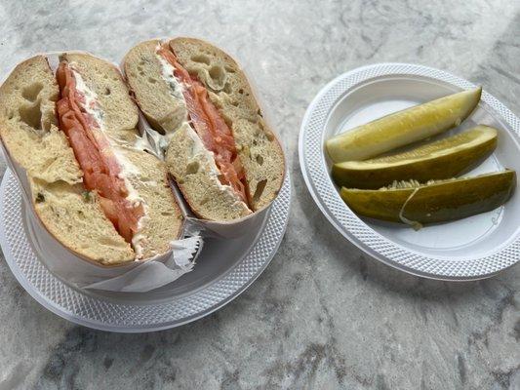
### So how far away from us is the sliced bagel @ <127, 152> in this picture?
around 40.2cm

### Can you tell me which is farther away, the smoked salmon slice @ <95, 155> or pixel <443, 53>?
pixel <443, 53>

### the depth at the lox @ <207, 126>?
around 41.6cm

### The pickle spear @ <432, 199> — depth?
around 43.4cm

### Less than 80cm between the lens and pixel <212, 214>?
yes

